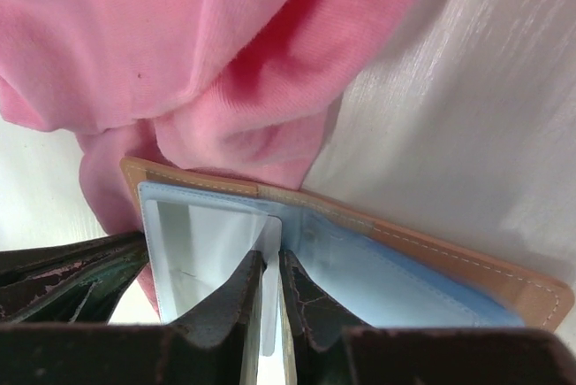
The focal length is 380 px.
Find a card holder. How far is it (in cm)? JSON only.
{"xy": [488, 279], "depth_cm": 11.6}
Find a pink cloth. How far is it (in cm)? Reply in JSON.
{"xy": [94, 73], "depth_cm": 13.3}
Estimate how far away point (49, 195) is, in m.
0.221
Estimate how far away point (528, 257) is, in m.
0.109
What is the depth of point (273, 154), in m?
0.112
